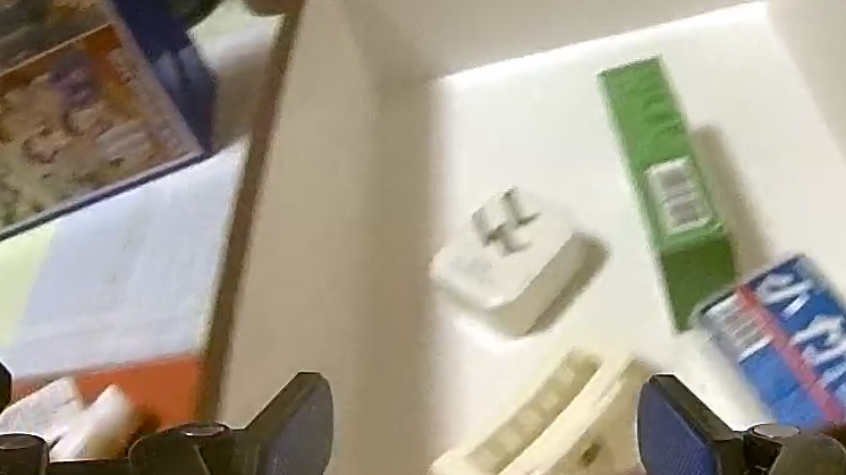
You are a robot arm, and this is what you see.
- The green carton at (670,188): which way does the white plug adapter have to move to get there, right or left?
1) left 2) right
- 2
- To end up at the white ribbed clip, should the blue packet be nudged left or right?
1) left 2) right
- 1
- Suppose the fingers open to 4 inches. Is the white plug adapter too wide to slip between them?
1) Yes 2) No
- 2
